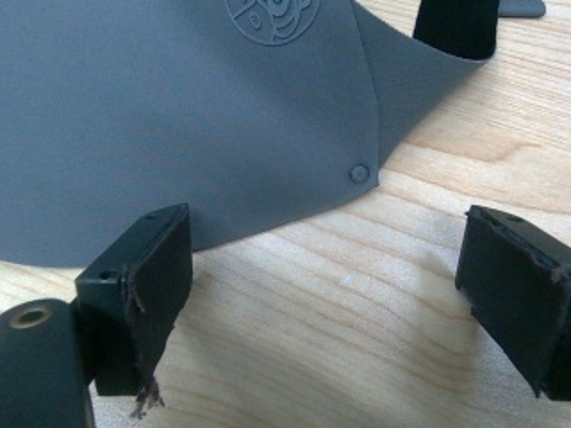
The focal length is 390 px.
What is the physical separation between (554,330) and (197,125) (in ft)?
0.298

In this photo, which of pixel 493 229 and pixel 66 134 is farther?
pixel 66 134

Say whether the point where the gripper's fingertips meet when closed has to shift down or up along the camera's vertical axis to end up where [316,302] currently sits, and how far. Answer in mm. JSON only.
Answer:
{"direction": "down", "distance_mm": 18}

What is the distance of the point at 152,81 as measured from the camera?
0.102m

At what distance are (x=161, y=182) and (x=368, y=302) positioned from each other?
0.217 feet

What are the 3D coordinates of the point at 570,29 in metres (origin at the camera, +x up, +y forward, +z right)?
(0.074, 0.154, 0.114)

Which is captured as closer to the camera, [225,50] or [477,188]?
[225,50]

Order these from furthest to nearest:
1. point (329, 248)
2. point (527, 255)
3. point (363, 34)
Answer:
point (329, 248) > point (363, 34) > point (527, 255)

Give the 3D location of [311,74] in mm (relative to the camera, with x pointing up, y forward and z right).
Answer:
(36, 99, 7)

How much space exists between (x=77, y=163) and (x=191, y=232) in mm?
36

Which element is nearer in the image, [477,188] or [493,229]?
[493,229]

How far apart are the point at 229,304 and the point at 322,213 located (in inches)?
1.51

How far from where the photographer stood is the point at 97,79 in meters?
0.101

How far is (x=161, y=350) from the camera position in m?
0.075

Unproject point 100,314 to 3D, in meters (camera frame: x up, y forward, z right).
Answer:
(-0.017, 0.064, -0.031)

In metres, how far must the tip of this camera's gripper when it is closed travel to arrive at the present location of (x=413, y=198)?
0.033

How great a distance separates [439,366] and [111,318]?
0.078 meters

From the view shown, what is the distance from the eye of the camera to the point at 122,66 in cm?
10.0

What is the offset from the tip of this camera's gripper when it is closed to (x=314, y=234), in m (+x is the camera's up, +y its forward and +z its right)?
(0.000, 0.002, 0.000)

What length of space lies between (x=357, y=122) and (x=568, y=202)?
72mm

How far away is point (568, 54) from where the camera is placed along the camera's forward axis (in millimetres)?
148

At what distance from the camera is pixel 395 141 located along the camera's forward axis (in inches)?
4.61

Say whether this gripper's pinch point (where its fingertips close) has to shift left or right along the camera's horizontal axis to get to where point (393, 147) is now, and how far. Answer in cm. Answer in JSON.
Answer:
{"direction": "right", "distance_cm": 2.4}

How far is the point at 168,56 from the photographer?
0.328 feet

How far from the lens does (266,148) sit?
0.354 ft

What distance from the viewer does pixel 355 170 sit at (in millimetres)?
114

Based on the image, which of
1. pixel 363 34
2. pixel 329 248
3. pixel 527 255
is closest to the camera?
pixel 527 255
